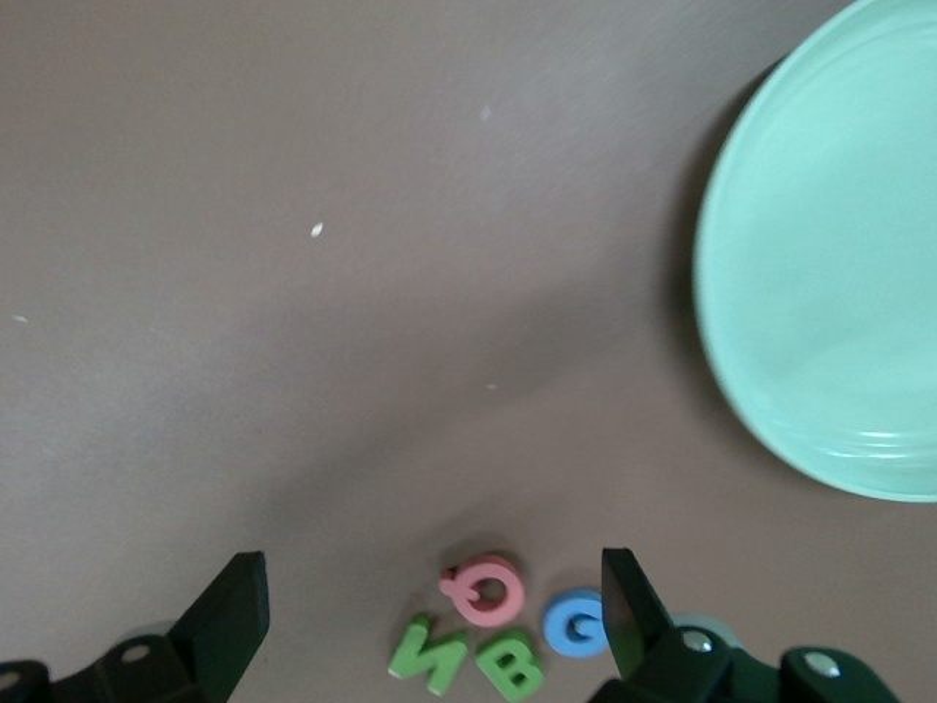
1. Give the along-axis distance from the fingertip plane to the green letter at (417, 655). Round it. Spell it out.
Nine centimetres.
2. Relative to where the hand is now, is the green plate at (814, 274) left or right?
Right.
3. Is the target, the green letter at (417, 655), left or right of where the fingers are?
Left.
